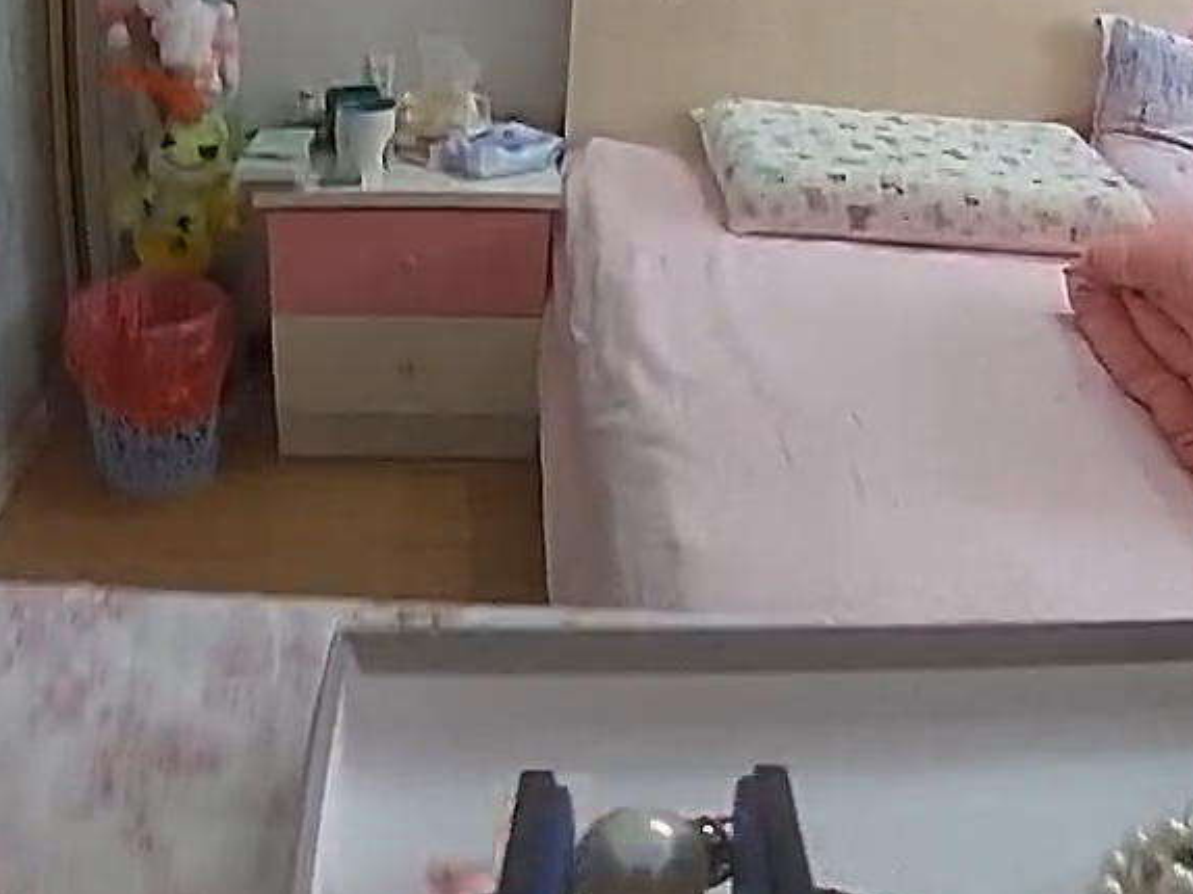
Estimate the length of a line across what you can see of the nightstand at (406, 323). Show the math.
True size ≈ 46.6 cm
Edge pixels: (405, 455), (408, 166)
Size in pixels = √((408 - 405)² + (455 - 166)²) = 289 px
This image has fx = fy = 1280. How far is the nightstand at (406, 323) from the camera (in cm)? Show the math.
Depth = focal length × true size / size in pixels = 1280 × 46.6 / 289 = 206.4 cm
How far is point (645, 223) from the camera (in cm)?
177.9
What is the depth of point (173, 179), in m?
1.909
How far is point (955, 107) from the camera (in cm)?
214.0
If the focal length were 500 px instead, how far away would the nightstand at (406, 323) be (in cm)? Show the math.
Depth = focal length × true size / size in pixels = 500 × 46.6 / 289 = 80.6 cm
